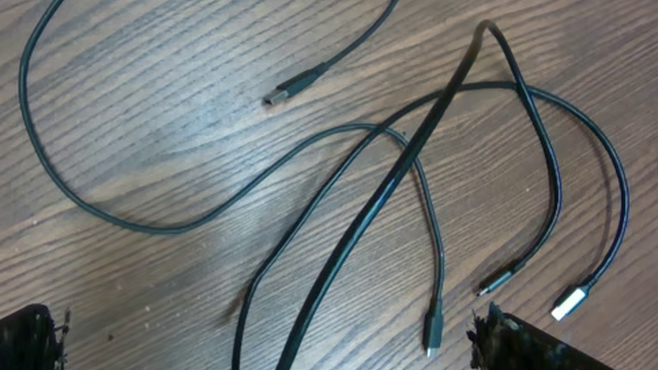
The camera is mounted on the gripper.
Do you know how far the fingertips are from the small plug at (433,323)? Around 25.3 cm
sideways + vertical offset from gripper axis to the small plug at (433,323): Right by 11.3 cm, then down by 15.8 cm
